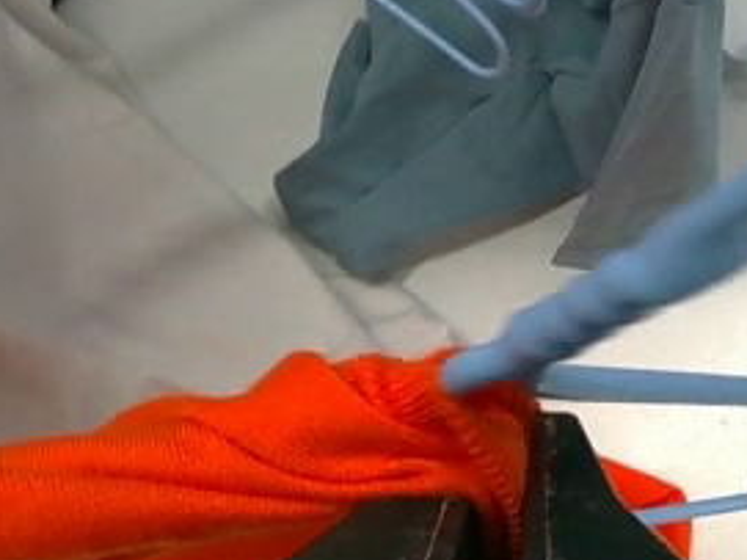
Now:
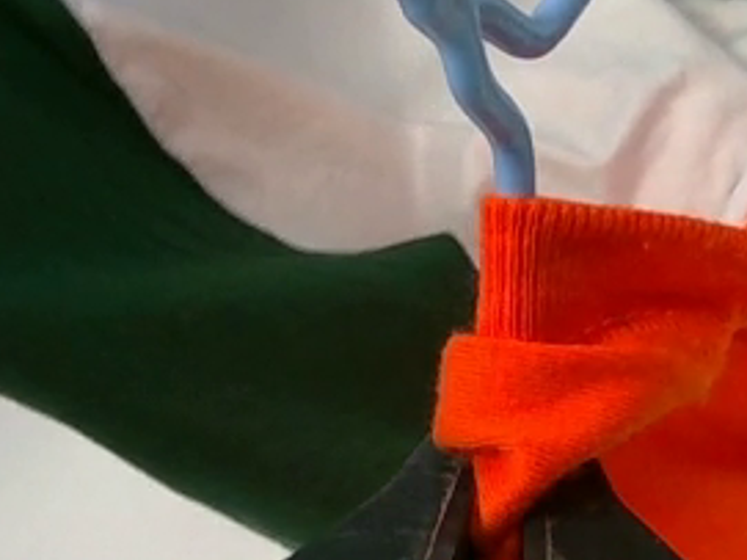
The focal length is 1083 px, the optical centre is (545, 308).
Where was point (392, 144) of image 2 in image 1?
[59, 372]
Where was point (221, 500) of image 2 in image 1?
out of view
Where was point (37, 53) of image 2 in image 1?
out of view
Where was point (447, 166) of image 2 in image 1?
[108, 398]
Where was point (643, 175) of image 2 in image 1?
hidden
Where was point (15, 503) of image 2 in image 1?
out of view
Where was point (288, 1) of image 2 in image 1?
out of view
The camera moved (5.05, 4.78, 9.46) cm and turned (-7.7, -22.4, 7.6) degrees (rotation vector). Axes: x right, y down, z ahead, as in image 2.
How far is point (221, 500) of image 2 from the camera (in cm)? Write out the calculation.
In image 1: out of view, so can't triangulate
Depth ≈ 36.1 cm
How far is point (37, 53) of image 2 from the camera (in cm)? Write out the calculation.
In image 1: out of view, so can't triangulate
Depth ≈ 33.2 cm
